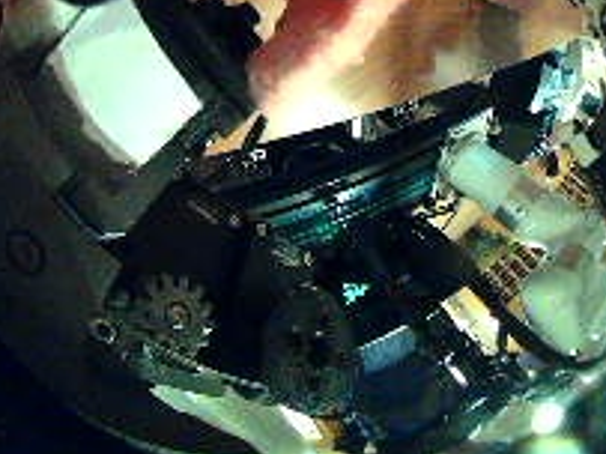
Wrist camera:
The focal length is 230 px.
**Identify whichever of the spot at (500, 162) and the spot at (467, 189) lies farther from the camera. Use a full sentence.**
Seen from the camera, of the spot at (500, 162) and the spot at (467, 189) the further one is the spot at (467, 189).

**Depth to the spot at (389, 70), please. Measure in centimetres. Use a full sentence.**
From the viewpoint of this photo, the spot at (389, 70) is 13 centimetres away.

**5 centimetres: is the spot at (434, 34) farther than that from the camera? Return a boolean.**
True

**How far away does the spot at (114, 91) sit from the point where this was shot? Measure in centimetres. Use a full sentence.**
The spot at (114, 91) sits 9 centimetres from the camera.

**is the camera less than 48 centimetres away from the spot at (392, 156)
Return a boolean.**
True

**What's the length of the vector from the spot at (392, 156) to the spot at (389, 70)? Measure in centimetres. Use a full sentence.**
The distance from the spot at (392, 156) to the spot at (389, 70) is 18 centimetres.

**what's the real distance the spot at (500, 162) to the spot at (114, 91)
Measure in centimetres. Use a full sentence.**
The estimated distance from the spot at (114, 91) to the spot at (500, 162) is 47 centimetres.

